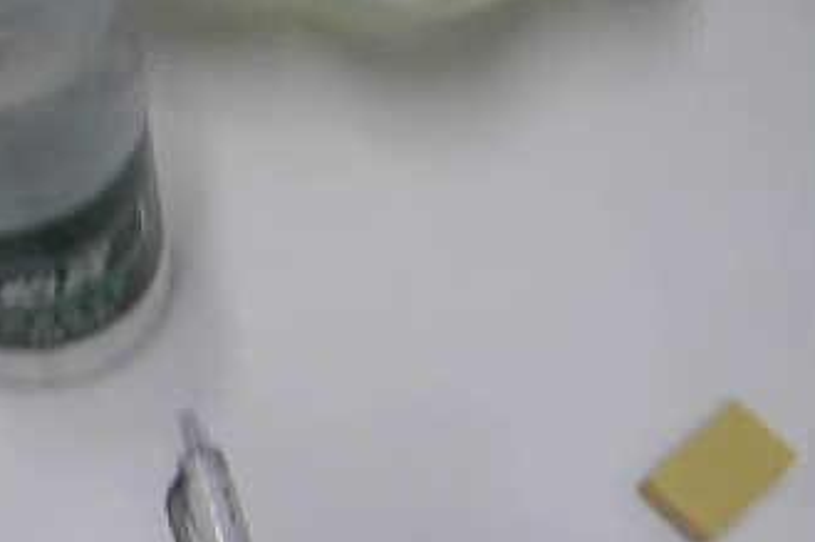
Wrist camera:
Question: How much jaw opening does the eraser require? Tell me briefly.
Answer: About 2.0 centimetres.

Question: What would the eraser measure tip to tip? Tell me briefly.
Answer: Roughly 3.3 centimetres.

